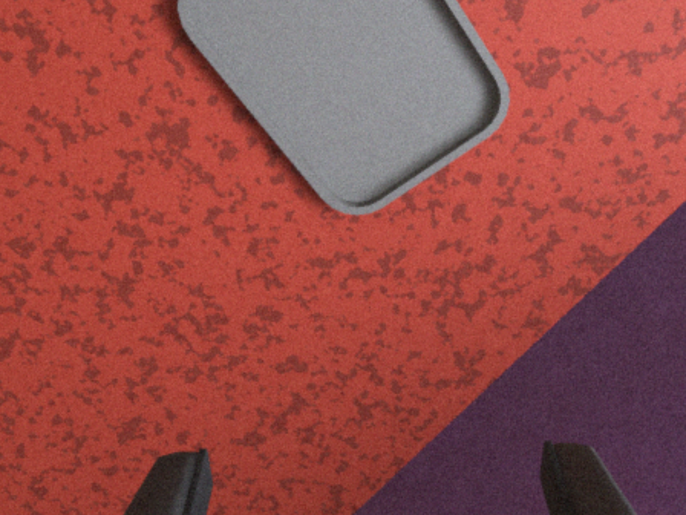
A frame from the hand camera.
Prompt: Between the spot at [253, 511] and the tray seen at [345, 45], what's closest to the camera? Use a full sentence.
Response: For the spot at [253, 511] versus the tray seen at [345, 45], closer to the camera is the tray seen at [345, 45].

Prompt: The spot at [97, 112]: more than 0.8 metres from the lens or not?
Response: no

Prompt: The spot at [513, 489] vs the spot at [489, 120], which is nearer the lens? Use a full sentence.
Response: In the comparison between the spot at [513, 489] and the spot at [489, 120], the closer to the camera is the spot at [489, 120].

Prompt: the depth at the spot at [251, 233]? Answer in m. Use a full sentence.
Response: In camera coordinates, the spot at [251, 233] has a depth of 0.453 metres.

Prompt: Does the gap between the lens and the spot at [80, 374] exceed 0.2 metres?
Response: yes

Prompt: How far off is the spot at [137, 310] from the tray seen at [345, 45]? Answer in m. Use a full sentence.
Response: distance from the tray seen at [345, 45] to the spot at [137, 310] is roughly 0.213 metres

